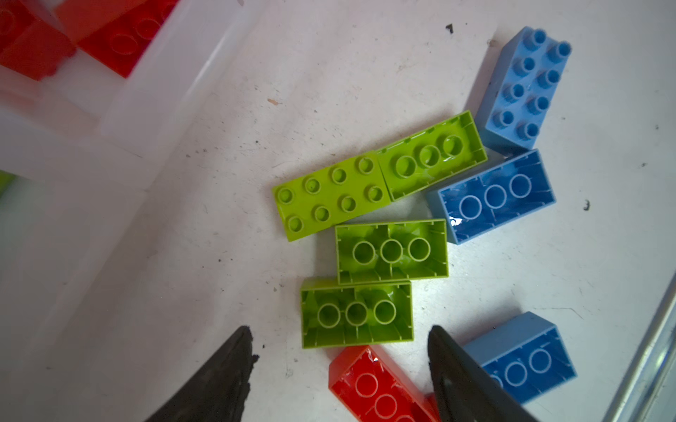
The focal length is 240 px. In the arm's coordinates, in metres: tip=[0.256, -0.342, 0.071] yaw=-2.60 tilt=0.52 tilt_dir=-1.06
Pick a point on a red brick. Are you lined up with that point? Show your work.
Red brick: at (377, 383)
Where the gripper would land: (336, 304)
Error right in the image: about 0.023 m
Error up in the image: about -0.041 m
Image right, in the arm's axes = (cos(yaw), sin(yaw)) = (cos(-2.60), sin(-2.60)) = (-0.857, -0.516)
Image up, in the arm's axes = (-sin(yaw), cos(yaw)) = (0.516, -0.857)
Move = error right * image right + error up * image up = 0.023 * (-0.857, -0.516) + (-0.041) * (0.516, -0.857) = (-0.041, 0.023) m
Goal = tip + move = (0.256, -0.342) + (-0.041, 0.023) = (0.215, -0.319) m
Distance to move = sqrt((-0.041)^2 + 0.023^2) = 0.047 m
Lined up (within 0.02 m)? 0.047 >= 0.02, so no
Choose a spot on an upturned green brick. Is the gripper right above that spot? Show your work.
Upturned green brick: at (356, 314)
Where the gripper would land: (336, 304)
Error right in the image: about 0.012 m
Error up in the image: about -0.006 m
Image right, in the arm's axes = (cos(yaw), sin(yaw)) = (cos(-2.60), sin(-2.60)) = (-0.857, -0.516)
Image up, in the arm's axes = (-sin(yaw), cos(yaw)) = (0.516, -0.857)
Move = error right * image right + error up * image up = 0.012 * (-0.857, -0.516) + (-0.006) * (0.516, -0.857) = (-0.013, -0.001) m
Goal = tip + move = (0.256, -0.342) + (-0.013, -0.001) = (0.243, -0.343) m
Distance to move = sqrt((-0.013)^2 + (-0.001)^2) = 0.013 m
Lined up (within 0.02 m)? 0.013 < 0.02, so yes
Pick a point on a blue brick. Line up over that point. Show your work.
Blue brick: at (523, 361)
Where the gripper would land: (336, 304)
Error right in the image: about 0.111 m
Error up in the image: about -0.033 m
Image right, in the arm's axes = (cos(yaw), sin(yaw)) = (cos(-2.60), sin(-2.60)) = (-0.857, -0.516)
Image up, in the arm's axes = (-sin(yaw), cos(yaw)) = (0.516, -0.857)
Move = error right * image right + error up * image up = 0.111 * (-0.857, -0.516) + (-0.033) * (0.516, -0.857) = (-0.112, -0.029) m
Goal = tip + move = (0.256, -0.342) + (-0.112, -0.029) = (0.144, -0.371) m
Distance to move = sqrt((-0.112)^2 + (-0.029)^2) = 0.116 m
Lined up before moving (within 0.02 m)? 0.116 >= 0.02, so no
